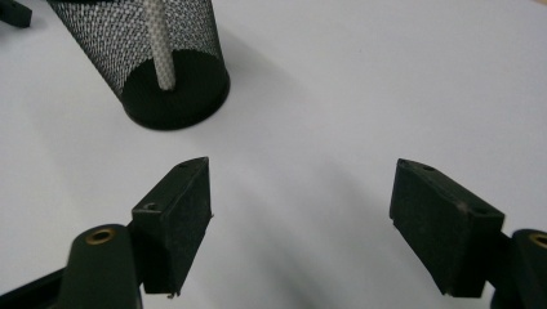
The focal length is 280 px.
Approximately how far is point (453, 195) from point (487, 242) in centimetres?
1.3

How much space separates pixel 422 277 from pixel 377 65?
0.16 meters

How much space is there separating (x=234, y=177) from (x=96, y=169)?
93 mm

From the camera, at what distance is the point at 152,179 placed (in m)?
0.18

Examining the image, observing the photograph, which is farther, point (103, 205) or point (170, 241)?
point (103, 205)

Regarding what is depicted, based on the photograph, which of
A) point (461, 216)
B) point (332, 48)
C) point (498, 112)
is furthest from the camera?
point (332, 48)

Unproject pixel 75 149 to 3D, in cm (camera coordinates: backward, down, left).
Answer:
(-19.4, -0.3, 13.8)

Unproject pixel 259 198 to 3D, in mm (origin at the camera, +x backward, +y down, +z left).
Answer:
(-172, 27, 8)

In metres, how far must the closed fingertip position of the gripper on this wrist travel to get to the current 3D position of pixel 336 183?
0.07

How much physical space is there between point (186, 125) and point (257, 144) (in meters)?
0.05

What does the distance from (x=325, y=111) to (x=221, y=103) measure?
0.08 metres

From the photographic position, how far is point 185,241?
77mm

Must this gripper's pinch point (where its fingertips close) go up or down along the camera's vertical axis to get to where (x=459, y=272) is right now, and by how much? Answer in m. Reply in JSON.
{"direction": "down", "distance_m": 0.023}

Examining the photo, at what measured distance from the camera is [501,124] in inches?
7.66

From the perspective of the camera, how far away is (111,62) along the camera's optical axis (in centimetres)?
17.7

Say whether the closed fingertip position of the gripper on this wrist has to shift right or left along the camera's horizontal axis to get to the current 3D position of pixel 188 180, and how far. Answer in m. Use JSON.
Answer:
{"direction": "left", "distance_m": 0.033}

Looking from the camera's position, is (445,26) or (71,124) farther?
(445,26)

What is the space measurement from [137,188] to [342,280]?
13.4cm

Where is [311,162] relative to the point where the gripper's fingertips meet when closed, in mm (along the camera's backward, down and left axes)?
(-71, -1, -16)

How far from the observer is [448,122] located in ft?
0.65

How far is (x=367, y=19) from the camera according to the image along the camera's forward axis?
261 millimetres

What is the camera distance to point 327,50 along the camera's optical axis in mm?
240

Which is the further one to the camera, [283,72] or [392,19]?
[392,19]

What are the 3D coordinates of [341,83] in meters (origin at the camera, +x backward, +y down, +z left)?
(-0.220, -0.056, -0.053)

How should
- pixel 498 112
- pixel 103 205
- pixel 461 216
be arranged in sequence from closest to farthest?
pixel 461 216, pixel 103 205, pixel 498 112

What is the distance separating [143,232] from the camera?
6.7 centimetres

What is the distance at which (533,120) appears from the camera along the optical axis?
7.69 inches
